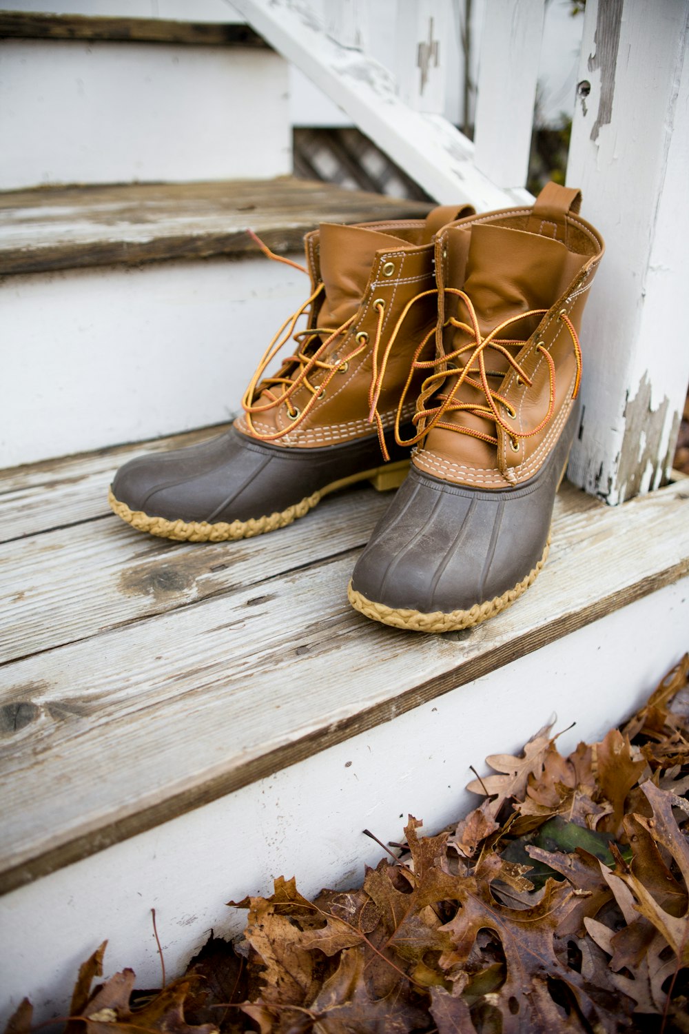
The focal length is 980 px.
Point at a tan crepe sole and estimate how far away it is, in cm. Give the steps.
Location: (254, 523)
Opposite edges: (136, 529), (403, 480)
Apparent size = √((403 - 136)² + (529 - 480)²) = 271 px
True size ≈ 19.3 cm
Depth = focal length · true size / apparent size = 980 · 19.3 / 271 = 69.8 cm
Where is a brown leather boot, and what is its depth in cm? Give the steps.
Location: (486, 422)
Opposite edges: (430, 630), (550, 183)
Apparent size = √((550 - 430)² + (630 - 183)²) = 463 px
True size ≈ 30.0 cm
Depth = focal length · true size / apparent size = 980 · 30.0 / 463 = 63.5 cm
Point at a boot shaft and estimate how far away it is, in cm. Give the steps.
Location: (540, 347)
Opposite edges: (476, 486), (548, 184)
Apparent size = √((548 - 476)² + (486 - 184)²) = 310 px
True size ≈ 20.4 cm
Depth = focal length · true size / apparent size = 980 · 20.4 / 310 = 64.5 cm
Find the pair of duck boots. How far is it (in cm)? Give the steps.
Location: (403, 394)
Opposite edges: (180, 539), (597, 233)
Apparent size = √((597 - 180)² + (539 - 233)²) = 517 px
True size ≈ 35.3 cm
Depth = focal length · true size / apparent size = 980 · 35.3 / 517 = 66.9 cm
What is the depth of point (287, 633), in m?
0.62
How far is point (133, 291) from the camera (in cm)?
81.2
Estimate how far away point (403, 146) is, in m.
0.94
